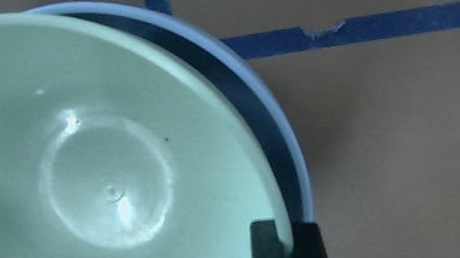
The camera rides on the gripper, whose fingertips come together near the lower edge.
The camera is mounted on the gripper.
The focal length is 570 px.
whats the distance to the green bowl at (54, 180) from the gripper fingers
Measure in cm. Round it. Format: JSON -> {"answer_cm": 9}
